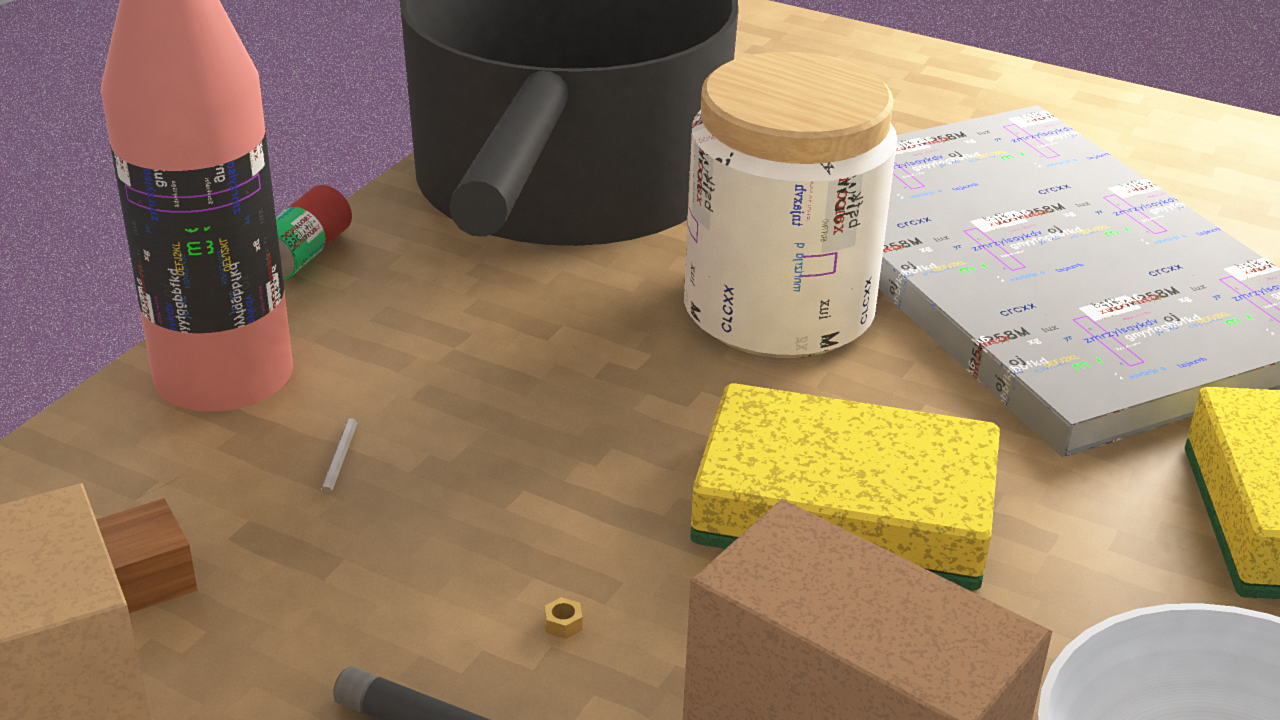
distance from camera to the jar @ (788,203)?
Its depth is about 68.5 cm.
For this image, determine the depth of the book @ (1072,279).
Approximately 76.5 cm.
Is the distance from the camera to the spot at pixel (363,165) smaller than the distance from the camera to the spot at pixel (134,217)?
No
For the log: distance between the nut @ (563,610) and the spot at pixel (363,165)?
They're about 208.1 cm apart.
